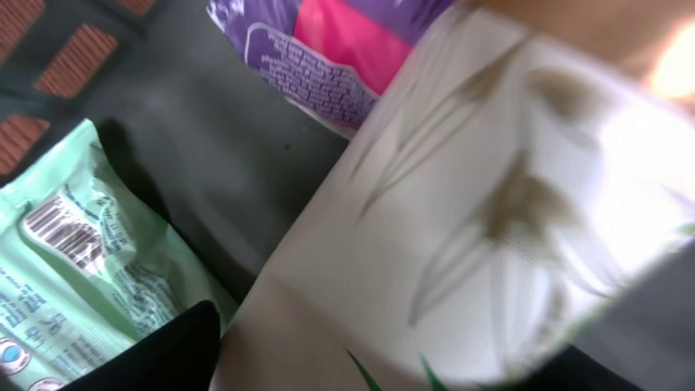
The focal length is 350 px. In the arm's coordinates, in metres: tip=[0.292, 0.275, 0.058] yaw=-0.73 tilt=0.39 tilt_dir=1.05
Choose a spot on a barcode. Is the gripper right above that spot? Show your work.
Barcode: at (61, 228)
Where the gripper would land: (345, 320)
Offset right in the image ~ -0.093 m
Offset up in the image ~ 0.021 m
Image right, in the arm's axes = (cos(yaw), sin(yaw)) = (cos(-0.73), sin(-0.73)) = (0.745, -0.667)
Image up, in the arm's axes = (-sin(yaw), cos(yaw)) = (0.667, 0.745)
Move = offset right * image right + offset up * image up = -0.093 * (0.745, -0.667) + 0.021 * (0.667, 0.745) = (-0.055, 0.078) m
New position = tip + move = (0.292, 0.275) + (-0.055, 0.078) = (0.237, 0.353) m
Length of the move = sqrt((-0.055)**2 + 0.078**2) = 0.095 m
Lined up (within 0.02 m)? 0.095 >= 0.02, so no
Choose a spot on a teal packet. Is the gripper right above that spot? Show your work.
Teal packet: at (104, 275)
Where the gripper would land: (345, 320)
Offset right in the image ~ -0.080 m
Offset up in the image ~ 0.007 m
Image right, in the arm's axes = (cos(yaw), sin(yaw)) = (cos(-0.73), sin(-0.73)) = (0.745, -0.667)
Image up, in the arm's axes = (-sin(yaw), cos(yaw)) = (0.667, 0.745)
Move = offset right * image right + offset up * image up = -0.080 * (0.745, -0.667) + 0.007 * (0.667, 0.745) = (-0.055, 0.059) m
New position = tip + move = (0.292, 0.275) + (-0.055, 0.059) = (0.237, 0.334) m
Length of the move = sqrt((-0.055)**2 + 0.059**2) = 0.081 m
Lined up (within 0.02 m)? 0.081 >= 0.02, so no
